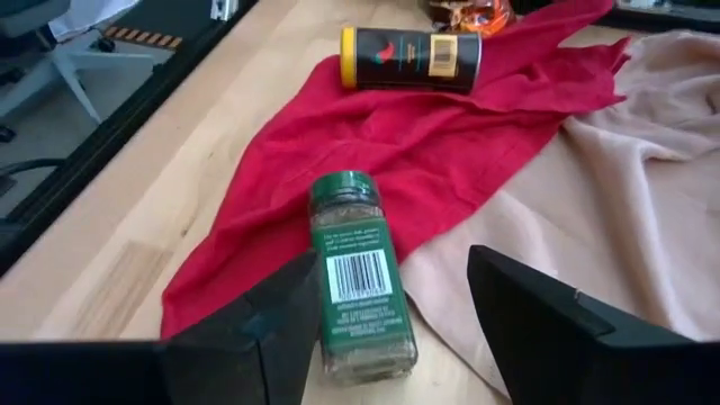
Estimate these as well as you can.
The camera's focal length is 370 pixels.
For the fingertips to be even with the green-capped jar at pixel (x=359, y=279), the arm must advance 5.1cm.
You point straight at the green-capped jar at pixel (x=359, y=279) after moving 1.2cm left and 3.7cm down.
